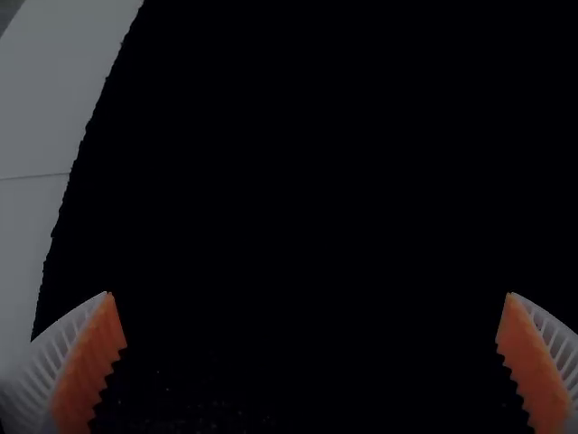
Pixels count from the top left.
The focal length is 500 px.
The depth of the spot at x=49, y=179 is 276 mm.
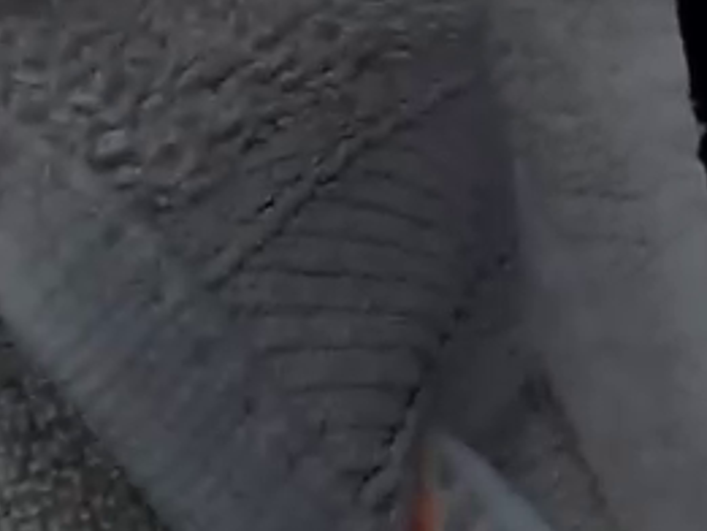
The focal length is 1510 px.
The depth of the spot at x=700, y=199 is 190 mm.
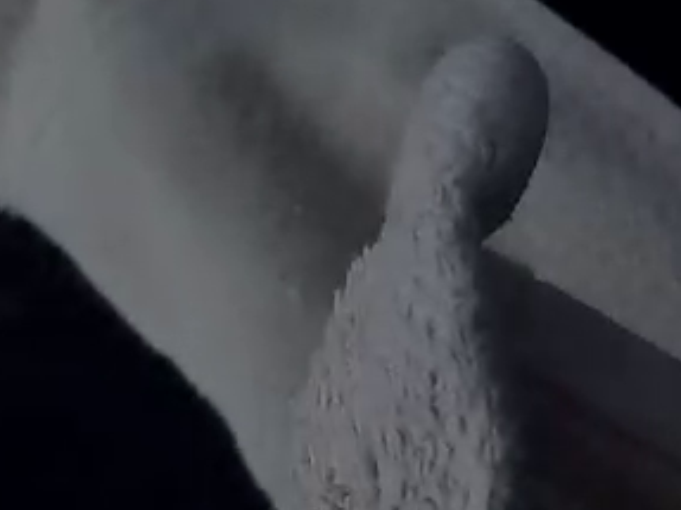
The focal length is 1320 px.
The depth of the spot at x=304, y=86 is 256 mm.
